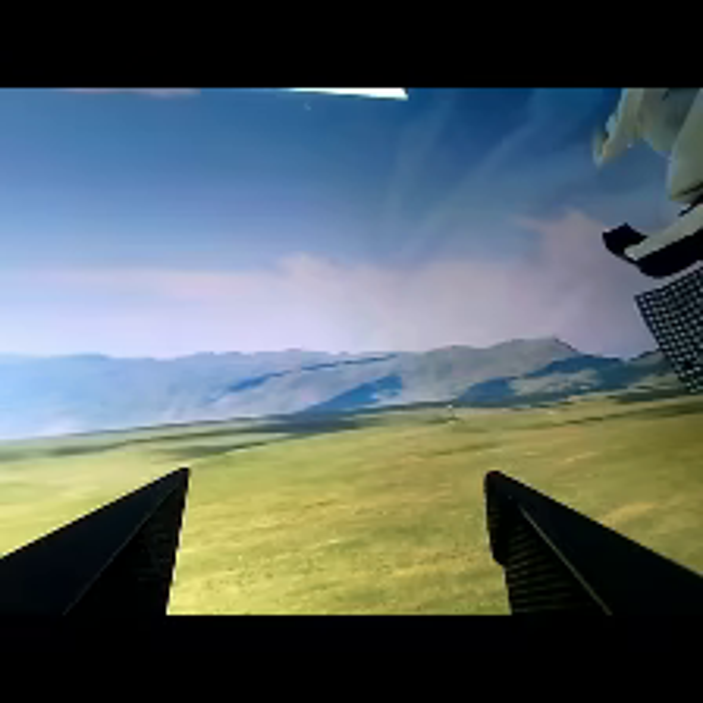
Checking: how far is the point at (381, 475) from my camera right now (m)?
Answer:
0.659 m
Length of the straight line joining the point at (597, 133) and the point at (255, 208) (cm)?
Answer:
43.3 cm
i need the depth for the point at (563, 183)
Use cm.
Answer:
89.7 cm
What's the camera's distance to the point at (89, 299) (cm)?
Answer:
61.0 cm
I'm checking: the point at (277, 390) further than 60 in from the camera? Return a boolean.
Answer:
false
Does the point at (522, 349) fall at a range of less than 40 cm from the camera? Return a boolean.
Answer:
false
